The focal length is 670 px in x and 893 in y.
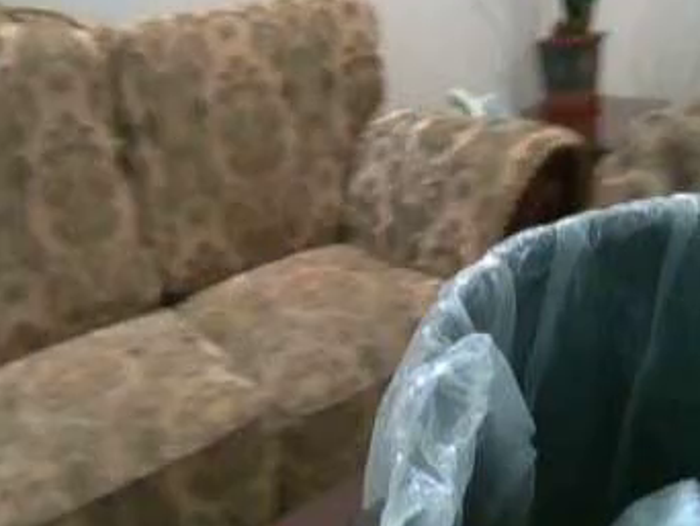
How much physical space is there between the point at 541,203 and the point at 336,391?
61.4cm

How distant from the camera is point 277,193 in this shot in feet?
5.966

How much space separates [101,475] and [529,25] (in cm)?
223.9

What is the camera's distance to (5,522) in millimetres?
1014

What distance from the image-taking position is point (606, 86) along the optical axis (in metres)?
2.927

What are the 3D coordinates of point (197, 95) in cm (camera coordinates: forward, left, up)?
(172.7, 39.0, 32.0)

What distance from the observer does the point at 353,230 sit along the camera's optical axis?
1907 millimetres

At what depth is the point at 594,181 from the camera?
1574mm

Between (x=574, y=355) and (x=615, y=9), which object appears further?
(x=615, y=9)

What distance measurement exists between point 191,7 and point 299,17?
373mm

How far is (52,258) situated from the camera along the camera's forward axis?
157.4 centimetres

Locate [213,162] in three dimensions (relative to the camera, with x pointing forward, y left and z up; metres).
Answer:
(1.741, 0.352, 0.193)

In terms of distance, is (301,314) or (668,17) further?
(668,17)

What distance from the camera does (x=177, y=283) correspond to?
1.718 m

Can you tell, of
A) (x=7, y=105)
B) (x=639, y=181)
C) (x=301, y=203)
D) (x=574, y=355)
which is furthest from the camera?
(x=301, y=203)

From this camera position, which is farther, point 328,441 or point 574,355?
point 328,441

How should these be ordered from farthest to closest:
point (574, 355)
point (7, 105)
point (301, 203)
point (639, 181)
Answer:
1. point (301, 203)
2. point (7, 105)
3. point (639, 181)
4. point (574, 355)

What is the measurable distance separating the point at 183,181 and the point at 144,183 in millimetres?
95

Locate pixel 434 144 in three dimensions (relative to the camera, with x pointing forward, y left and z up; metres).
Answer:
(1.692, -0.214, 0.223)

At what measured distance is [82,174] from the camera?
161.8cm

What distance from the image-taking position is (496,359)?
0.232 meters

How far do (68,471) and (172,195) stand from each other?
73.7 centimetres

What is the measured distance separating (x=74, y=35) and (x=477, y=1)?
152.7 cm
